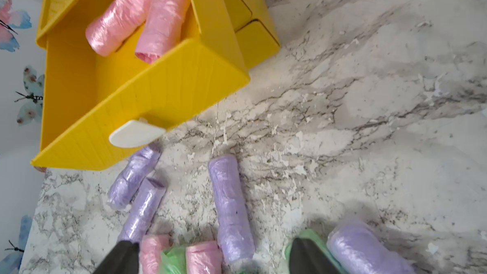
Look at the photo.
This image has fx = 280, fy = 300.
Q1. Suppose a robot labels objects in order along a horizontal pass, and the pink roll @ (124, 15) gets an earlier label than the purple roll @ (236, 238). Did it start at the right or left?
A1. Left.

Q2. If the purple roll @ (236, 238) were in the middle of the frame, which direction, right or left, would the camera turn to put the pink roll @ (124, 15) there instead?
A2. Left.

